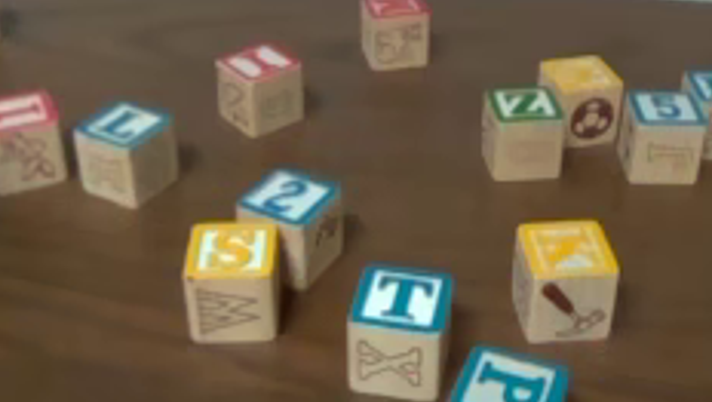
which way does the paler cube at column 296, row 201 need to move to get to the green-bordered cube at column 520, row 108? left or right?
right

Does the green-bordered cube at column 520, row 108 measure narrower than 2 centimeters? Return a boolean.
false

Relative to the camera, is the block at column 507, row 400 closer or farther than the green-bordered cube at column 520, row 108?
closer

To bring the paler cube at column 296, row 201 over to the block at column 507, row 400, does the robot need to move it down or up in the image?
down

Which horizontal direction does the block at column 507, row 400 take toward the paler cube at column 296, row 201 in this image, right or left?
left

